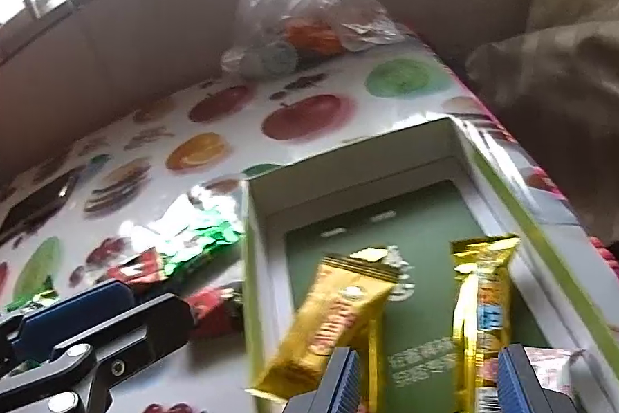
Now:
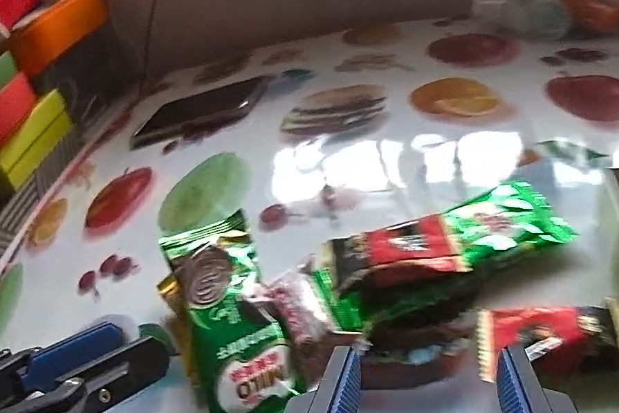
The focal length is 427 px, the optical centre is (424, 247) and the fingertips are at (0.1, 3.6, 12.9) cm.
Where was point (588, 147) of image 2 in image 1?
[280, 162]
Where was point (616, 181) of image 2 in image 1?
[249, 185]
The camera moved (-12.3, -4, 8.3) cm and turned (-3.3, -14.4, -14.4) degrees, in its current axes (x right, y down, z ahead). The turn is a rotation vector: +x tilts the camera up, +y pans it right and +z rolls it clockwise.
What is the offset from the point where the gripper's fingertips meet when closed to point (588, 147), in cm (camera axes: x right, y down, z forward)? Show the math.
Same point in image 1: (280, 162)
Lens distortion: too large to triangulate
Estimated depth ≈ 26.9 cm
Right of the camera ≈ 11.1 cm
Down from the camera ≈ -6.8 cm
From the fingertips = (right, down, depth) - fingertips = (11.1, -6.8, 26.9) - (0.1, 3.6, 12.9) = (11.0, -10.4, 14.0) cm
Would the fingertips close on that exact spot? no
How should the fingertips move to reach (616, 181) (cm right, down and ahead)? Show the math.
Same point in image 1: (249, 185)
Lens distortion: too large to triangulate
Estimated depth ≈ 19.9 cm
Right of the camera ≈ 9.7 cm
Down from the camera ≈ -3.4 cm
From the fingertips = (right, down, depth) - fingertips = (9.7, -3.4, 19.9) - (0.1, 3.6, 12.9) = (9.6, -7.0, 7.0) cm
Would the fingertips close on that exact spot? no
